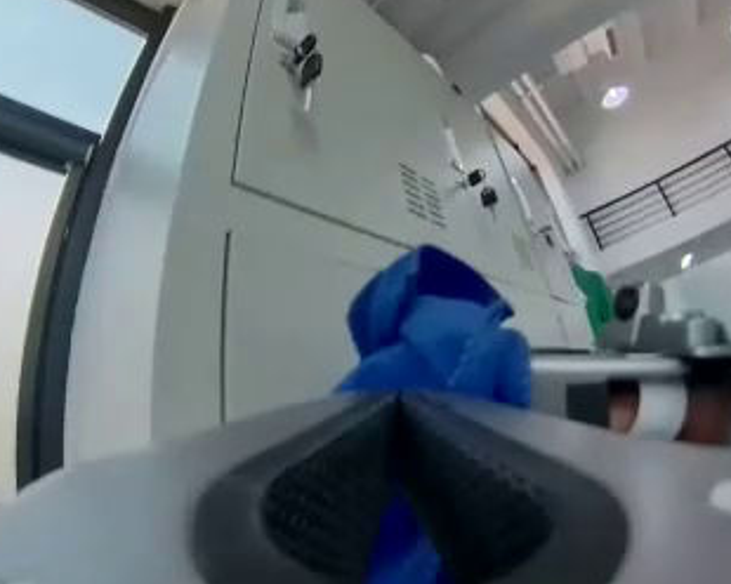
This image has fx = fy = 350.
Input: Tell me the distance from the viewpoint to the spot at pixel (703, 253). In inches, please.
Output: 180.9 in from the camera.
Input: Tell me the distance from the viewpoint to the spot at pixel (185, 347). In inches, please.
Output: 5.8 in from the camera.
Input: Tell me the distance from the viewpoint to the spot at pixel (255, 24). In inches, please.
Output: 9.4 in from the camera.
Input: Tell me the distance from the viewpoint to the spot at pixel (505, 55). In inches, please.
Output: 54.4 in from the camera.
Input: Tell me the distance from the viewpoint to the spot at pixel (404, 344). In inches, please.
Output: 5.1 in from the camera.
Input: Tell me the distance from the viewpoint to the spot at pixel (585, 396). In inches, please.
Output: 4.2 in from the camera.
